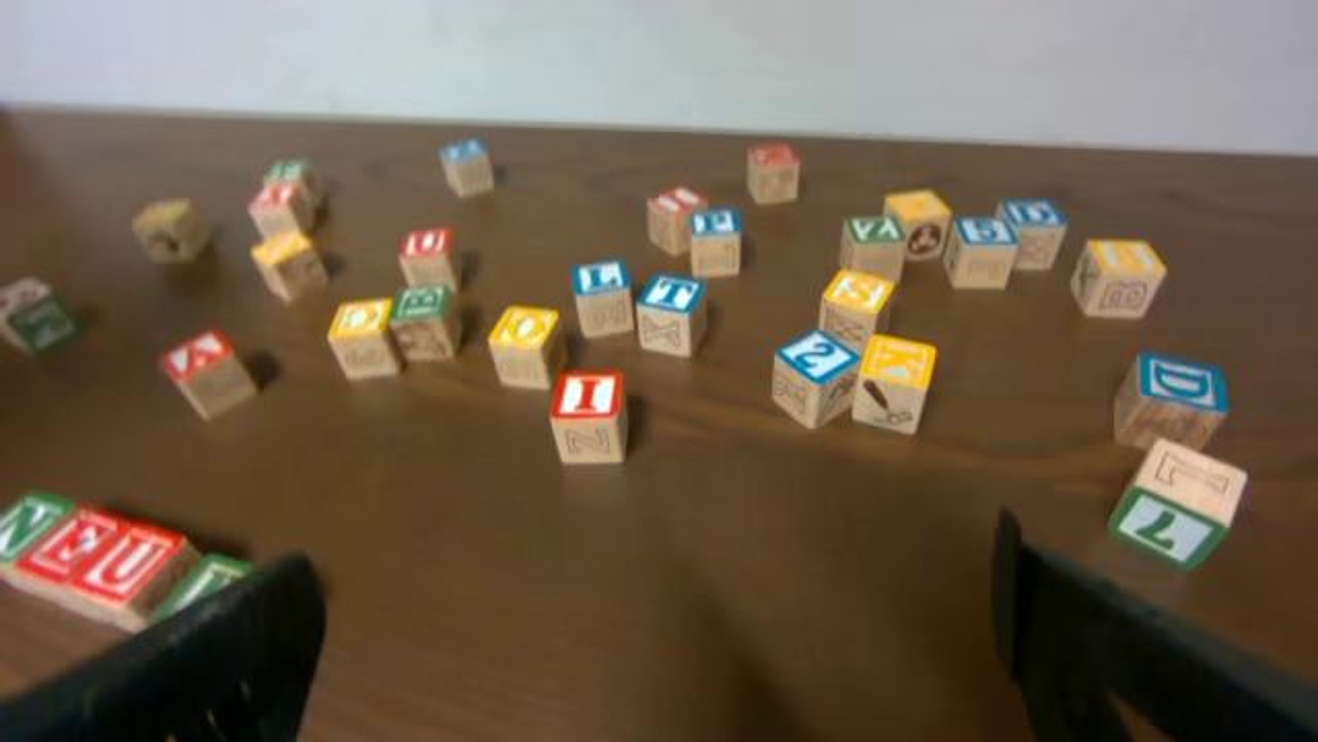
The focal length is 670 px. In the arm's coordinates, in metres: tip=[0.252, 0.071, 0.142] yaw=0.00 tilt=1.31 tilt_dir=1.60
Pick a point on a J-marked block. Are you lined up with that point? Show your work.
J-marked block: at (1119, 275)
Going straight down, the gripper lands: below the picture
Error right in the picture ≈ 0.233 m
Error up in the picture ≈ 0.252 m
Picture right, in the arm's axes = (cos(yaw), sin(yaw)) = (cos(0.00), sin(0.00)) = (1.000, 0.000)
Picture up, in the arm's axes = (-sin(yaw), cos(yaw)) = (0.000, 1.000)
Move = error right × picture right + error up × picture up = 0.233 × (1.000, 0.000) + 0.252 × (0.000, 1.000) = (0.233, 0.252) m
Target = tip + move = (0.252, 0.071) + (0.233, 0.252) = (0.485, 0.323) m
Distance to move = √(0.233² + 0.252²) = 0.343 m
Lined up (within 0.02 m)? 0.343 ≥ 0.02, so no
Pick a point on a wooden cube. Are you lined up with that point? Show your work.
Wooden cube: at (1174, 514)
Going straight down, the gripper lands: below the picture
Error right in the picture ≈ 0.180 m
Error up in the picture ≈ 0.104 m
Picture right, in the arm's axes = (cos(yaw), sin(yaw)) = (cos(0.00), sin(0.00)) = (1.000, 0.000)
Picture up, in the arm's axes = (-sin(yaw), cos(yaw)) = (0.000, 1.000)
Move = error right × picture right + error up × picture up = 0.180 × (1.000, 0.000) + 0.104 × (0.000, 1.000) = (0.180, 0.104) m
Target = tip + move = (0.252, 0.071) + (0.180, 0.104) = (0.432, 0.175) m
Distance to move = √(0.180² + 0.104²) = 0.208 m
Lined up (within 0.02 m)? 0.208 ≥ 0.02, so no
